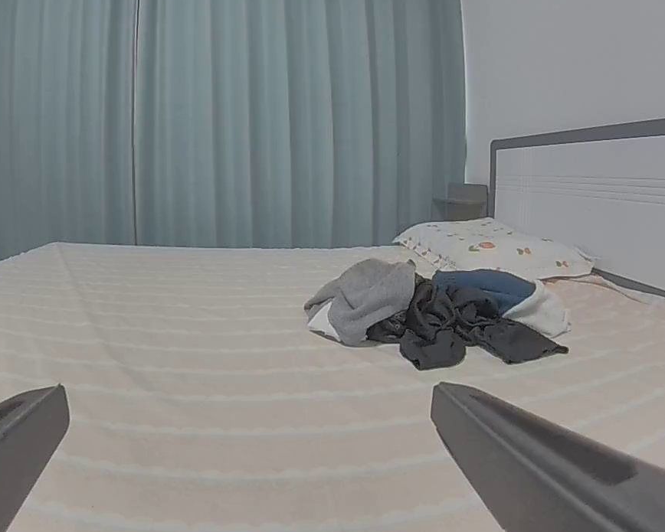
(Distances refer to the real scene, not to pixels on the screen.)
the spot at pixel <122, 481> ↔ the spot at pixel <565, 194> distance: 143.2 cm
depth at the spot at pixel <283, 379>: 60.4 cm
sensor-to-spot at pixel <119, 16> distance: 153.8 cm
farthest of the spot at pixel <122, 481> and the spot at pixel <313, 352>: the spot at pixel <313, 352>
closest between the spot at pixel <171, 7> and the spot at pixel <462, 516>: the spot at pixel <462, 516>
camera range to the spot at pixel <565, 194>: 127.6 cm
